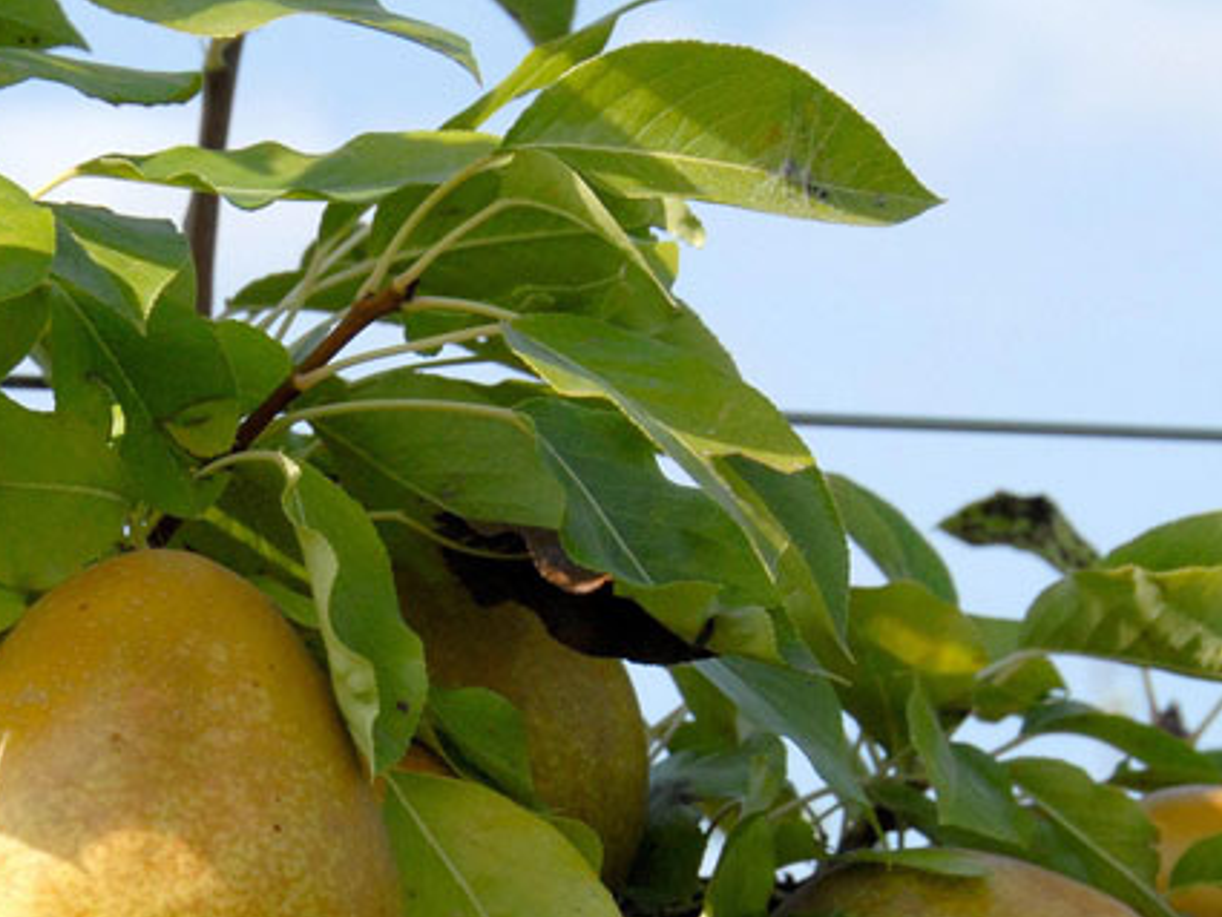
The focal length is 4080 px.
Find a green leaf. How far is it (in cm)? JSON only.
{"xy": [723, 133], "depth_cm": 61.0}
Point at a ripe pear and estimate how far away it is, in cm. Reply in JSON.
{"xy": [127, 889], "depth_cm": 54.5}
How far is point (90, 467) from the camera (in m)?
0.585
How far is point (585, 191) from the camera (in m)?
0.606
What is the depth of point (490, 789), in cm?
61.7
